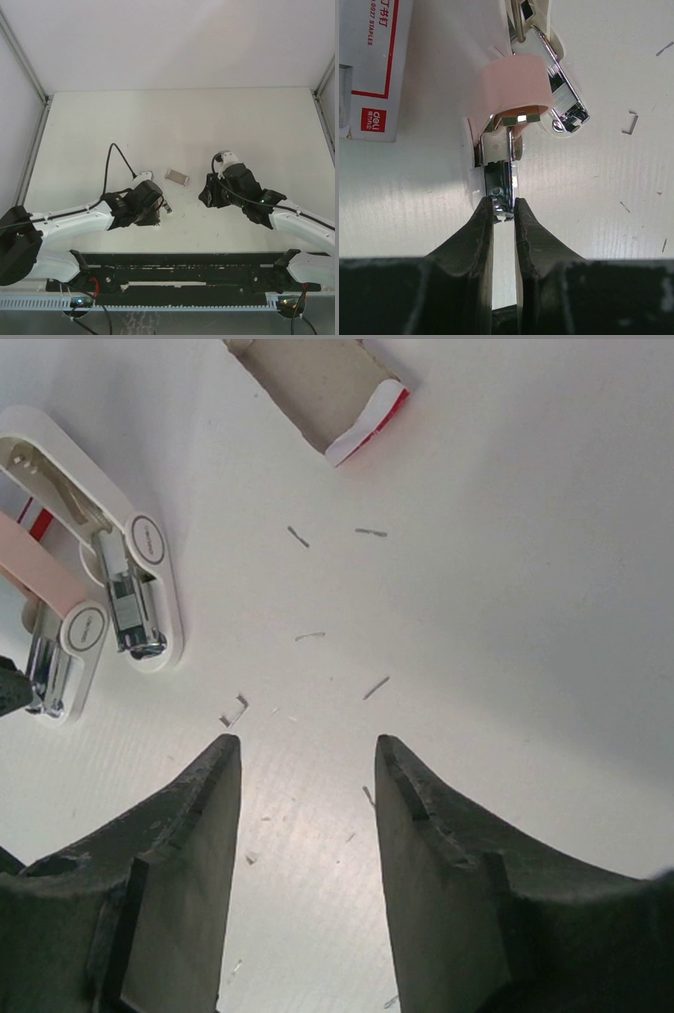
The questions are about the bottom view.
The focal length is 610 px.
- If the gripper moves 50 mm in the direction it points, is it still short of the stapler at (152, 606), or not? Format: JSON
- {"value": true}
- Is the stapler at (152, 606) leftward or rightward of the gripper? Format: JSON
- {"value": "left"}
